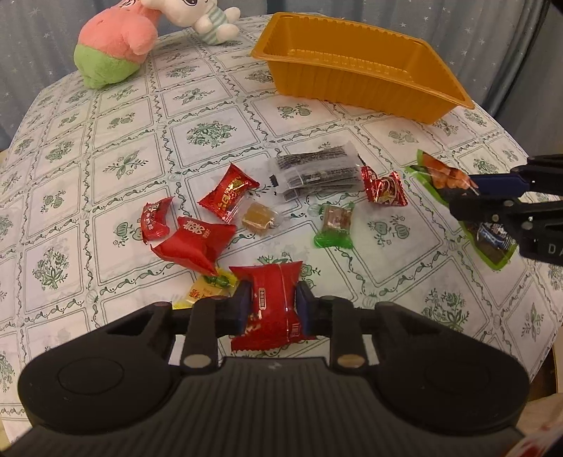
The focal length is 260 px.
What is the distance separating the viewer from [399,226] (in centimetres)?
20.9

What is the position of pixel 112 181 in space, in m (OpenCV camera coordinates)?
(-0.165, -0.042, 0.229)

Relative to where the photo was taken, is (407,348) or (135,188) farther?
(135,188)

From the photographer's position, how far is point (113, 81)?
31.6 cm

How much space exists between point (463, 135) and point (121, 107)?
48.3cm

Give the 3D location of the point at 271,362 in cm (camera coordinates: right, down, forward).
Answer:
(-0.1, 3.6, 6.1)

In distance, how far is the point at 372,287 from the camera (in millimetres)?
182

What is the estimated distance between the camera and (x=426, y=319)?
76 mm

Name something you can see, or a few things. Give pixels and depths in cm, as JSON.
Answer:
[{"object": "yellow packet", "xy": [208, 288], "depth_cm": 16.8}, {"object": "pink-green plush", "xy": [113, 46], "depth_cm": 26.4}, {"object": "red snack packet", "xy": [271, 281], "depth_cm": 15.5}, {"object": "black packet", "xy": [317, 169], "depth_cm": 21.1}, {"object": "tan candy", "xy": [259, 220], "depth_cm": 19.7}, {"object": "green candy", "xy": [334, 225], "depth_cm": 19.4}]

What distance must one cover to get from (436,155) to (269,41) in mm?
241

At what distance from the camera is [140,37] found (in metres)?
0.26

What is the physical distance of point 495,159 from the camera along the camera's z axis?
266 mm

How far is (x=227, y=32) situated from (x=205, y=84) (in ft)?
0.51

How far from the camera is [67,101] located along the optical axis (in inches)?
12.95

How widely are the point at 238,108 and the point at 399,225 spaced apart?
217mm

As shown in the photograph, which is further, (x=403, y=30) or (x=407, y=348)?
(x=403, y=30)

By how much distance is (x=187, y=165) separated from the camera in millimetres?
241

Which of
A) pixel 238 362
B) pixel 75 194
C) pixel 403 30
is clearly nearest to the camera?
pixel 238 362
